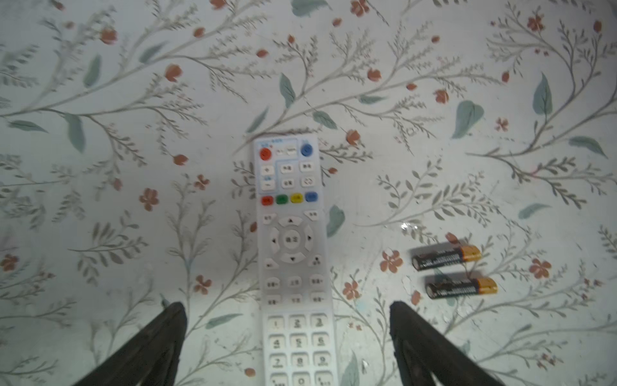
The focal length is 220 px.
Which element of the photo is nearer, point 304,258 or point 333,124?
point 304,258

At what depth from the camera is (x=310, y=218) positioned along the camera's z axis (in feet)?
0.51

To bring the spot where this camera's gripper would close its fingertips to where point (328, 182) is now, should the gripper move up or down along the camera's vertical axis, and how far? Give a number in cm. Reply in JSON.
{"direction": "up", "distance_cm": 5.7}

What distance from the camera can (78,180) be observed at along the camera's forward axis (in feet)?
0.61

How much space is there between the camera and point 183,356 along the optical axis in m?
0.07

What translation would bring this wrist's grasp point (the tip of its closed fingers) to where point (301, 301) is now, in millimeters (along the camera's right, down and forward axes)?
(8, 21, 55)

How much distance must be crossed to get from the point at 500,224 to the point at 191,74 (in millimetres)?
273

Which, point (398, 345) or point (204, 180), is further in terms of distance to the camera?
point (204, 180)

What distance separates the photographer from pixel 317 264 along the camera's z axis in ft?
0.50

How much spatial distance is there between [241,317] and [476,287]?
6.61 inches

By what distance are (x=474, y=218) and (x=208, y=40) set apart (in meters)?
0.26

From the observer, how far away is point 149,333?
0.07m

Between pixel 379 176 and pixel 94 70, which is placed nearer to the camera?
pixel 379 176

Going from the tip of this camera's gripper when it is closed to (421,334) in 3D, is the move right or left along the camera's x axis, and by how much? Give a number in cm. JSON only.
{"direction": "right", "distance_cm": 4.7}

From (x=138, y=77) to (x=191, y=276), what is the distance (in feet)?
0.56

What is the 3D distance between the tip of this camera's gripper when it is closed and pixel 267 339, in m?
0.07

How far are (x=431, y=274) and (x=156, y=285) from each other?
0.21 meters

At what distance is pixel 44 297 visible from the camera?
175 millimetres

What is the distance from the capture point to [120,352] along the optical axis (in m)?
0.06

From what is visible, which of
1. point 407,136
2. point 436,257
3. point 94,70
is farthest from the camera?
point 94,70

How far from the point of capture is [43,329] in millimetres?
172

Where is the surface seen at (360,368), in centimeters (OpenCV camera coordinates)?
(5.0, 11.9, 15.5)

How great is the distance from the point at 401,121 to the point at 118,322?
0.27 m

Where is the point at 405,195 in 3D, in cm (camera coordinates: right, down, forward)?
(9.0, 0.3, 16.7)

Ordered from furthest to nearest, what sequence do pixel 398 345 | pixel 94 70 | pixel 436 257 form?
pixel 94 70 > pixel 436 257 > pixel 398 345

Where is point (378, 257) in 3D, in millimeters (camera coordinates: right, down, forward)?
(67, 47, 163)

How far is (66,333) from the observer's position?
17.1 cm
